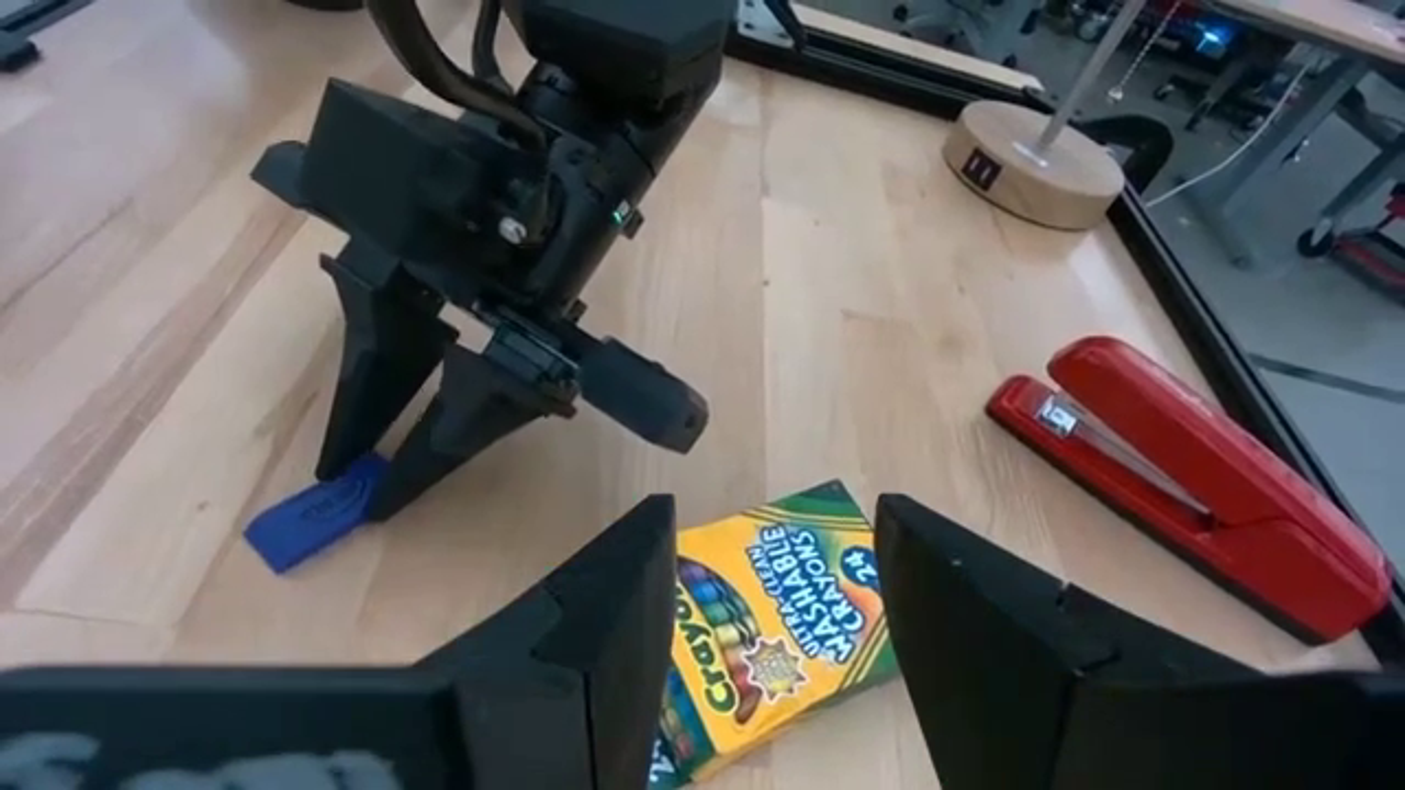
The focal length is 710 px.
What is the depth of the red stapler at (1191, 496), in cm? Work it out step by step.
True size: about 6.3 cm
Edge pixels: (1159, 540), (1241, 429)
Size in pixels = sqrt((1241 - 1159)^2 + (540 - 429)^2) = 138 px
Depth = focal length * true size / size in pixels = 710 * 6.3 / 138 = 32.4 cm
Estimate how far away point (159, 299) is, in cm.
29.3
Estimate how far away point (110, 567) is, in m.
0.221
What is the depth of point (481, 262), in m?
0.213
